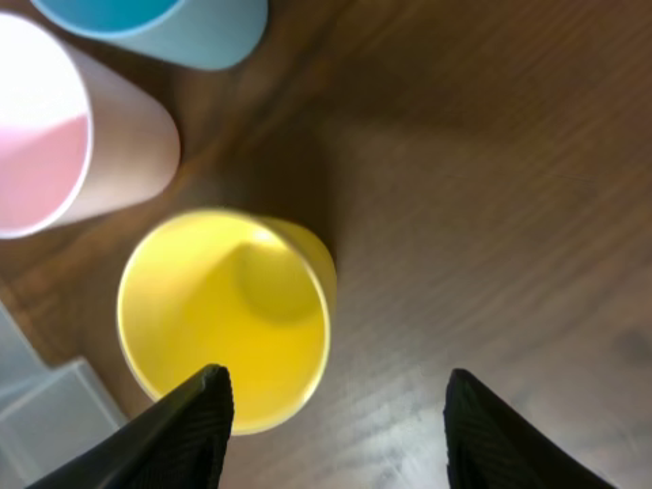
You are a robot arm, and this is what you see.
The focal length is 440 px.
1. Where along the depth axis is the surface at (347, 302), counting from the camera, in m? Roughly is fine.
Roughly 0.23 m from the viewpoint.
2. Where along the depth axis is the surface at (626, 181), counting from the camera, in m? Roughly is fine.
Roughly 0.20 m from the viewpoint.
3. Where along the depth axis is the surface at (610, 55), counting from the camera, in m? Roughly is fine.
Roughly 0.19 m from the viewpoint.
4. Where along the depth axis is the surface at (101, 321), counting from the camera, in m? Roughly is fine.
Roughly 0.25 m from the viewpoint.
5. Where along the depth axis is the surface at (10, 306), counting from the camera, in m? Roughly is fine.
Roughly 0.26 m from the viewpoint.
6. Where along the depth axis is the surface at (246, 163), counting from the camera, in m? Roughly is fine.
Roughly 0.23 m from the viewpoint.
